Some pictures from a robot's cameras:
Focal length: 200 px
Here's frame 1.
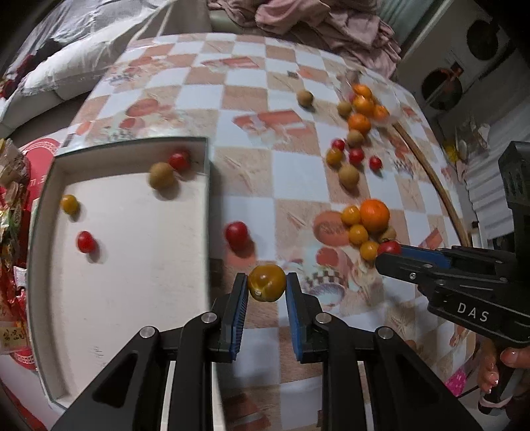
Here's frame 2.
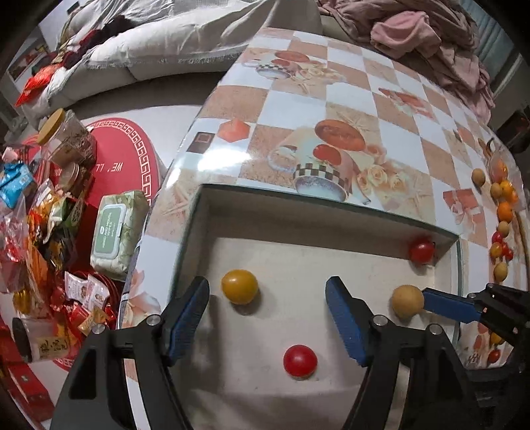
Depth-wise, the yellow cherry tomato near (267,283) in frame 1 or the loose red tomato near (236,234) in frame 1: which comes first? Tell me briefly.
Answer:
The yellow cherry tomato is nearer the lens.
